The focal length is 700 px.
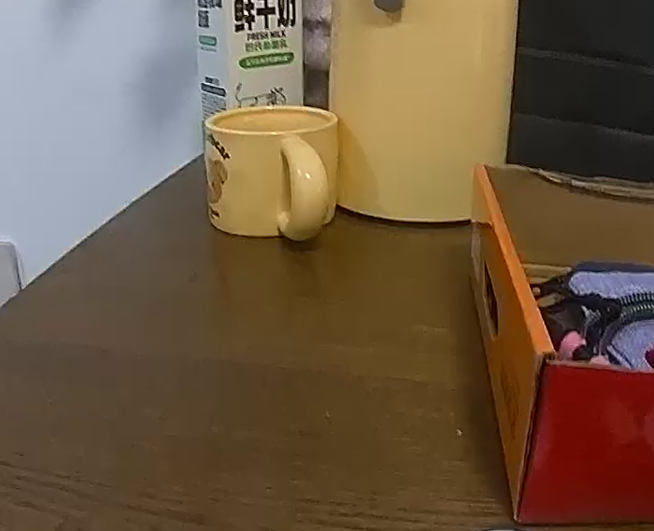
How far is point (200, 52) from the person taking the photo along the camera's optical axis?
0.61m

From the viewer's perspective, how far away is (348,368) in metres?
0.33

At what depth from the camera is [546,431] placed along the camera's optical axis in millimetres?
210

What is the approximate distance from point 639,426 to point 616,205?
231mm

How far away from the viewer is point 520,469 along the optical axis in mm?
222

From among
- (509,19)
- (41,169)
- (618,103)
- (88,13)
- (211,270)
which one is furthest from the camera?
(41,169)

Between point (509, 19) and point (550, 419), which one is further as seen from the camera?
point (509, 19)

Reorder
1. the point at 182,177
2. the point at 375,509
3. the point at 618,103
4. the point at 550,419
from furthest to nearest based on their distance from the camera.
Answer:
the point at 182,177 > the point at 618,103 > the point at 375,509 > the point at 550,419

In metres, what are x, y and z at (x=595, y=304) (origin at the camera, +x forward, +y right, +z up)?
(0.305, 0.123, -0.016)

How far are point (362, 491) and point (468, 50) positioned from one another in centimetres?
33.1

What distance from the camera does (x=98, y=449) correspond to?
279 mm

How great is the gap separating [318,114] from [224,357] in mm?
243

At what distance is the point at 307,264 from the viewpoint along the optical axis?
44.9cm

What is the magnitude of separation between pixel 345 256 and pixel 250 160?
3.56 inches

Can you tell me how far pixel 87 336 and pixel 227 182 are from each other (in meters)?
0.16

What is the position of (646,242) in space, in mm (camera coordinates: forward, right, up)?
(410, 201, 20)

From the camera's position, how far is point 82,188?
2.849 ft

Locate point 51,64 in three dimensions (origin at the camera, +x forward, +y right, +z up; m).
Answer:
(0.810, -0.347, 0.261)

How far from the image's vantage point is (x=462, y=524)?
0.23m

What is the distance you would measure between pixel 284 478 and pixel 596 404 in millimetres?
123

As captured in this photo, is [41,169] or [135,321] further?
[41,169]

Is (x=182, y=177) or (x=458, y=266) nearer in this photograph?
(x=458, y=266)

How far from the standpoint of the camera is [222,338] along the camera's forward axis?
0.36 metres
